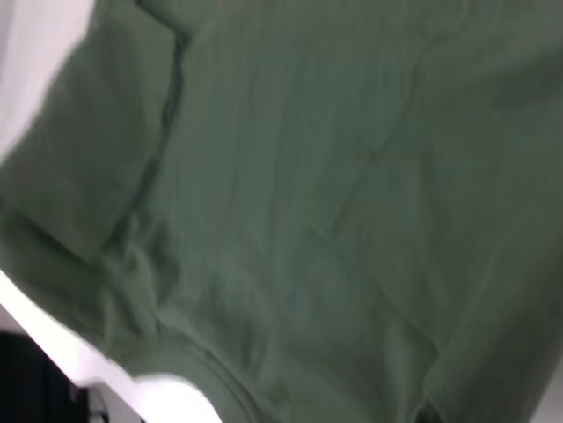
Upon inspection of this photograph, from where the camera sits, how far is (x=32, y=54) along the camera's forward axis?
2.252 ft

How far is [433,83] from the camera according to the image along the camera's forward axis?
0.924ft

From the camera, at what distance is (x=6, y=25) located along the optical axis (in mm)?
765

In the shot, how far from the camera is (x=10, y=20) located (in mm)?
754

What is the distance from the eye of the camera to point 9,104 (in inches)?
28.44

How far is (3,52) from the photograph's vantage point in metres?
0.758

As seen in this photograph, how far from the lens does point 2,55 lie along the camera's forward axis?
0.759 m

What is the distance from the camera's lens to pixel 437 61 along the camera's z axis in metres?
0.278
